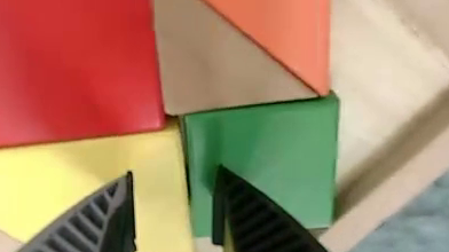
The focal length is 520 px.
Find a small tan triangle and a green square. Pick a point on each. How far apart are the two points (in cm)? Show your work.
Small tan triangle: at (215, 68), depth ≈ 12.1 cm
Green square: at (278, 146), depth ≈ 13.0 cm
Offset across the image ≈ 2.5 cm
Depth offset = 13.0 - 12.1 = 0.9 cm
Total distance = √(offset across the image² + depth offset²) = √(2.5² + 0.9²) = 2.7 cm
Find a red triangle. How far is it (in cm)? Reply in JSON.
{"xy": [42, 56], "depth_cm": 11.9}
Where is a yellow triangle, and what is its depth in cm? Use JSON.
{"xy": [14, 188], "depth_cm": 13.6}
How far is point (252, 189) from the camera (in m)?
0.12
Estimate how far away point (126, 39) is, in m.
0.12
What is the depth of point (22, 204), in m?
0.14
